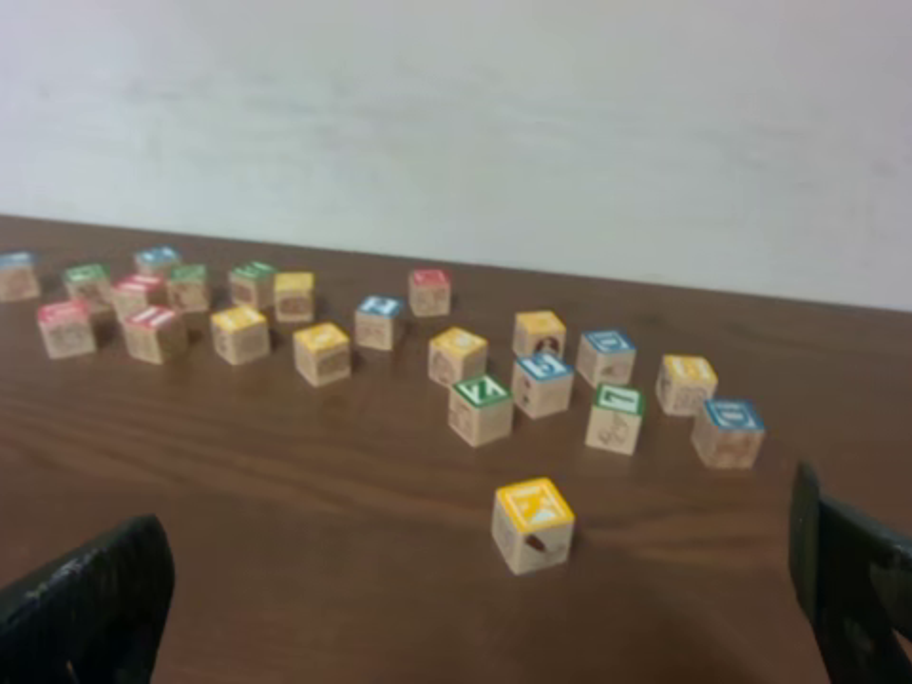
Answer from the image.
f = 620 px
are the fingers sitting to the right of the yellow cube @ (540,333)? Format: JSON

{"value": false}

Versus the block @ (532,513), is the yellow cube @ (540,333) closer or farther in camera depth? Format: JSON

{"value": "farther"}

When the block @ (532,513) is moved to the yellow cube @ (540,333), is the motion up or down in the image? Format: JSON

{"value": "up"}

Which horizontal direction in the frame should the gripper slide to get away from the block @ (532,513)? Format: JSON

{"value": "left"}

